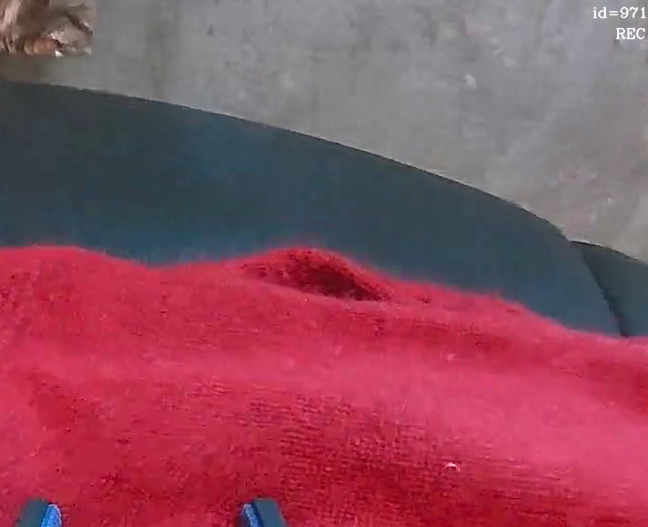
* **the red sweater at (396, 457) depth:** 13.1 cm
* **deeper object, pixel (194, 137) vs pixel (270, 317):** pixel (194, 137)
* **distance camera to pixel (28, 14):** 30.6 cm
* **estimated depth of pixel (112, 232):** 18.2 cm
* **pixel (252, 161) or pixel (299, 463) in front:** pixel (299, 463)
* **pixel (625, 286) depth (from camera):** 29.9 cm
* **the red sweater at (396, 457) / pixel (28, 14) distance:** 33.0 cm
